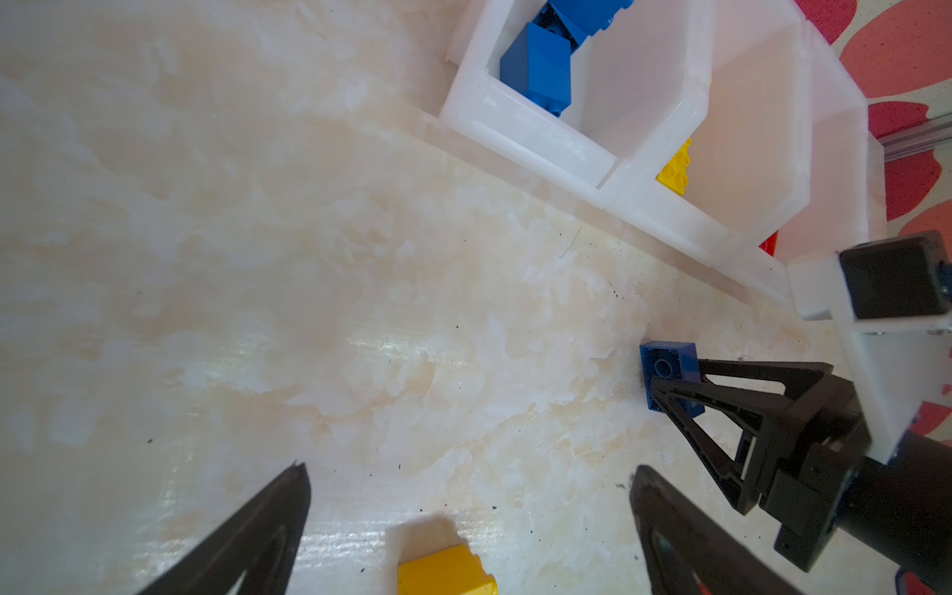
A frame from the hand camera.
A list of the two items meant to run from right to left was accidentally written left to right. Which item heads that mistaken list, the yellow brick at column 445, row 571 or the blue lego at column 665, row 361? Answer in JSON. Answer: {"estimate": "the yellow brick"}
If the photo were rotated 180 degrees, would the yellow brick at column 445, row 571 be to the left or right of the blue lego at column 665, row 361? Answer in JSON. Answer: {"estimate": "right"}
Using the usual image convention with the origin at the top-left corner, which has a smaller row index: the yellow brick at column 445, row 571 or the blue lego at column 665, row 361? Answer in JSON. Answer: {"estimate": "the blue lego"}
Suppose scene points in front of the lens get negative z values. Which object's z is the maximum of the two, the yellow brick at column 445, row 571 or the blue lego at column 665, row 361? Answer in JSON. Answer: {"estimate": "the yellow brick"}
